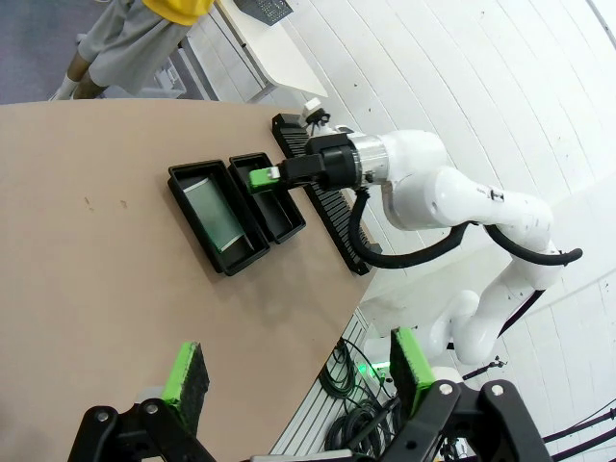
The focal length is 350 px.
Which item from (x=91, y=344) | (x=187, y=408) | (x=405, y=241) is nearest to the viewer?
(x=187, y=408)

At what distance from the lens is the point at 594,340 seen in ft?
5.457

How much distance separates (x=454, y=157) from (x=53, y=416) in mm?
2035

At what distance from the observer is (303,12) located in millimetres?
1932

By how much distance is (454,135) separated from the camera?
1.812 m

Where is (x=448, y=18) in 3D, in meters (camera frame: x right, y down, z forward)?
(0.820, -1.261, 1.629)

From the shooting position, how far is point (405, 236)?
2.075 metres

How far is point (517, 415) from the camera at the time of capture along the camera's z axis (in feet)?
0.256

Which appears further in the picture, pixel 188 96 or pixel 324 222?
pixel 188 96

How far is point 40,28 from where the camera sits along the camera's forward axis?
129.0 cm

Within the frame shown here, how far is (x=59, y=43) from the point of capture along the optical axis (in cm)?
139.3

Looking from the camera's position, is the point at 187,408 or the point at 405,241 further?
the point at 405,241

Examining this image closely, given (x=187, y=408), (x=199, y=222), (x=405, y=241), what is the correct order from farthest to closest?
(x=405, y=241)
(x=199, y=222)
(x=187, y=408)

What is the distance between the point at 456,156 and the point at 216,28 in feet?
6.299

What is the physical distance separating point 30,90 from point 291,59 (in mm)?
1274

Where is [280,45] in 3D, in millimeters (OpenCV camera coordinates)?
(-114, -827, 1358)

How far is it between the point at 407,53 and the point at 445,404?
211.3 centimetres

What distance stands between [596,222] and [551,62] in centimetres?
95.8

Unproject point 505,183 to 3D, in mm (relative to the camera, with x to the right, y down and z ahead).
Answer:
(1126, -297, 1734)

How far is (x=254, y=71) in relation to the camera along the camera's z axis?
2.204 m

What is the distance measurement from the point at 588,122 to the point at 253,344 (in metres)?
2.078

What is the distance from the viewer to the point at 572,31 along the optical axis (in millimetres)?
1338

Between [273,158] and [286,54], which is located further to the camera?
[286,54]
